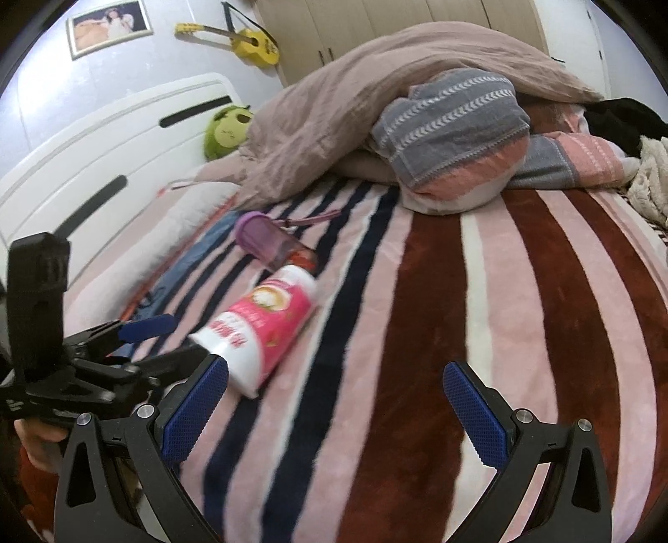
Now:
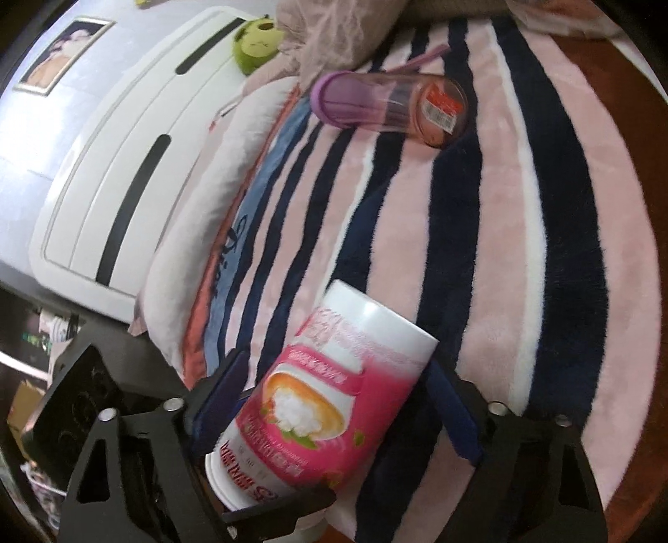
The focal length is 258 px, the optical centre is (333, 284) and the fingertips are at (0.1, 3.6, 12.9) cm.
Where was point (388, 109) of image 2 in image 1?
[272, 256]
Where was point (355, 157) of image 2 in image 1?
[247, 277]
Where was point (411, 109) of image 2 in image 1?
[281, 262]
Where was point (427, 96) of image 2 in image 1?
[293, 258]
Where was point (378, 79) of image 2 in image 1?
[275, 233]
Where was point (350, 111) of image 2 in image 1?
[254, 246]
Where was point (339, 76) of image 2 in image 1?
[258, 217]
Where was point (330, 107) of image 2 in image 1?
[244, 236]
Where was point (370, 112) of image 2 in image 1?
[263, 253]
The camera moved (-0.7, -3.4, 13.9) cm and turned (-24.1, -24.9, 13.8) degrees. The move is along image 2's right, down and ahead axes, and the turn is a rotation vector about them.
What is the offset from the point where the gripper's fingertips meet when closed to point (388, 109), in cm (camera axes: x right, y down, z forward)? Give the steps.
Match in image 1: (272, 256)
Lens distortion: too large to triangulate
Depth ≈ 16.2 cm
Right of the camera ≈ 4.2 cm
Down from the camera ≈ -13.5 cm
From the fingertips = (right, down, depth) − fingertips = (4.2, -13.5, 16.2) − (0.1, 3.6, 12.9) = (4.1, -17.1, 3.3) cm
Would closing now pinch that exact spot? no
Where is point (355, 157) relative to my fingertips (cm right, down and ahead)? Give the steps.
Match in image 1: (247, 277)
Lens distortion: too large to triangulate
Depth ≈ 22.7 cm
Right of the camera ≈ 2.2 cm
Down from the camera ≈ -12.2 cm
From the fingertips = (right, down, depth) − fingertips = (2.2, -12.2, 22.7) − (0.1, 3.6, 12.9) = (2.1, -15.8, 9.8) cm
Would closing now pinch that exact spot? no
